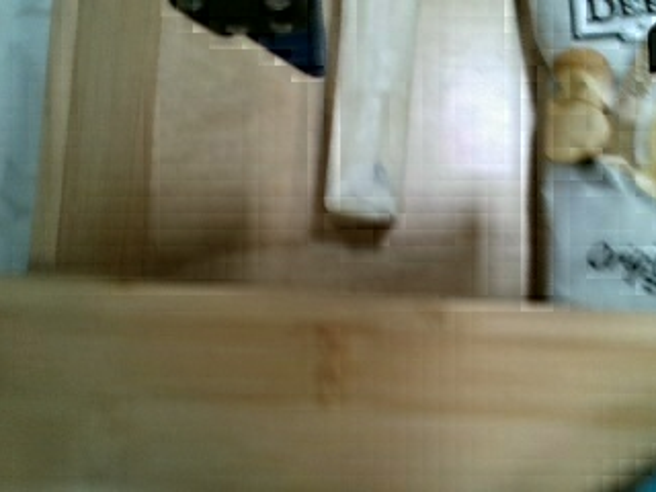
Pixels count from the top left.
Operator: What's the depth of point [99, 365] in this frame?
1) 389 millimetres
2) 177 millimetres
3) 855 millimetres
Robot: 2) 177 millimetres
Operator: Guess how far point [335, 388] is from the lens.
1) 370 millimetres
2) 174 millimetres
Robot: 2) 174 millimetres
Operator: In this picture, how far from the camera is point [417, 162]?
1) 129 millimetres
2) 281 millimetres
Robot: 2) 281 millimetres
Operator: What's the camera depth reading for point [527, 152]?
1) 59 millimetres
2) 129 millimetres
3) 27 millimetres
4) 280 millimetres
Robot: 4) 280 millimetres
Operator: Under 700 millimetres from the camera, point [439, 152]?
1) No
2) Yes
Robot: 2) Yes
